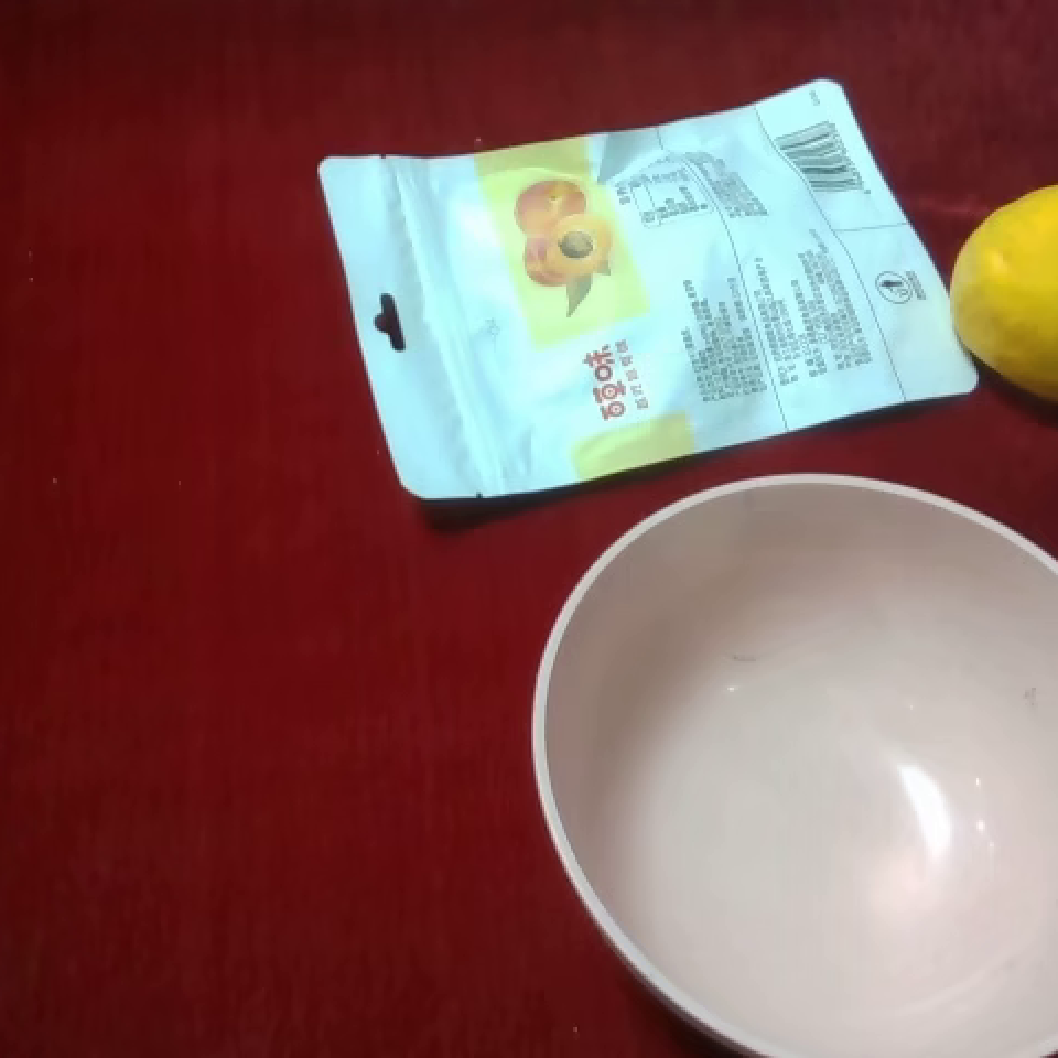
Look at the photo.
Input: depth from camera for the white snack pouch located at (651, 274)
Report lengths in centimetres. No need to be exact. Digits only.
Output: 45
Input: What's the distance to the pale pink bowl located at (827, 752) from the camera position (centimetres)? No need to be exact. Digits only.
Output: 37
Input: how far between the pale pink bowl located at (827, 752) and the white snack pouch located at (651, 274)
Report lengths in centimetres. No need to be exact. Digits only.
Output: 17
